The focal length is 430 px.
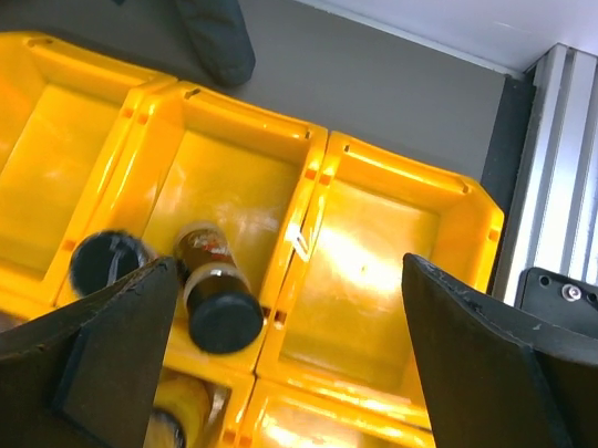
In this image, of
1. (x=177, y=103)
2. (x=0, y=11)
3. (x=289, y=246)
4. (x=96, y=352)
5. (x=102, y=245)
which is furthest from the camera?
(x=0, y=11)

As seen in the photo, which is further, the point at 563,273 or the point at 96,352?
the point at 563,273

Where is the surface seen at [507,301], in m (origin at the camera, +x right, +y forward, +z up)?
(0.165, 0.348, -0.061)

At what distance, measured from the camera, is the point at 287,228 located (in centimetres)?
26.3

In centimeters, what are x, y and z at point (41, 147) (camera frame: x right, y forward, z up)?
(-20.3, 33.0, 6.0)

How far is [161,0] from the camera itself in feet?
1.21

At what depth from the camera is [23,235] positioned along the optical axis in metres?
0.32

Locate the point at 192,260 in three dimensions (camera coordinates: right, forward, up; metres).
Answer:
(-0.066, 0.267, -0.023)

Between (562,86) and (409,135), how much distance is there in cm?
16.1

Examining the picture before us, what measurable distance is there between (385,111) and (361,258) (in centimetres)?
13.1

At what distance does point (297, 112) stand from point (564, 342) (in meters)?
0.31

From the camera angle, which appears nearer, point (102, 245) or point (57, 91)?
point (102, 245)

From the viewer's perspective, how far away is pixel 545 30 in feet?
1.29

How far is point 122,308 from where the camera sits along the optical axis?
10.2cm

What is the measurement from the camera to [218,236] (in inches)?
11.78

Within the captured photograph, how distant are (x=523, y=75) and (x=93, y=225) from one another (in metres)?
0.43

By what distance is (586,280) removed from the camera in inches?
14.15

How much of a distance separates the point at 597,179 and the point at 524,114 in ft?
0.28

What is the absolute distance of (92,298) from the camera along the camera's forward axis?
0.10 metres

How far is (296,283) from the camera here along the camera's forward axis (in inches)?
10.16

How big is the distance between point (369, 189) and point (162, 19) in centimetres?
23.2

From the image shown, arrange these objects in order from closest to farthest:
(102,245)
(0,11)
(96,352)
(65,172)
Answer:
1. (96,352)
2. (102,245)
3. (65,172)
4. (0,11)

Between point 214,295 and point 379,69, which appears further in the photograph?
point 379,69
